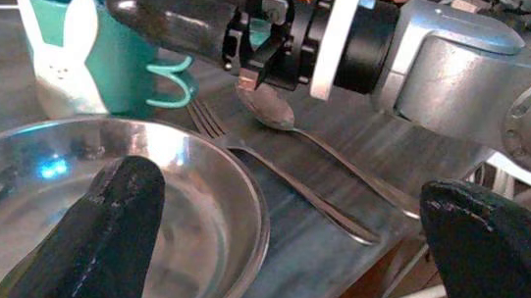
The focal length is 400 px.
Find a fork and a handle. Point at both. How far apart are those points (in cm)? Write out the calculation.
Fork: pixel (210, 126), depth ≈ 30.6 cm
Handle: pixel (345, 221), depth ≈ 24.9 cm
Gap in the image plane ≈ 11.2 cm
Depth gap = 30.6 - 24.9 = 5.7 cm
Total distance = √(gap in the image plane² + depth gap²) = √(11.2² + 5.7²) = 12.6 cm
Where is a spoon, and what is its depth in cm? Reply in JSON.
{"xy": [272, 110], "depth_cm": 33.1}
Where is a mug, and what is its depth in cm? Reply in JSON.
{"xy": [95, 68], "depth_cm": 22.8}
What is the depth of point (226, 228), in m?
0.211
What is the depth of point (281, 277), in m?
0.207
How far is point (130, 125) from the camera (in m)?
0.239
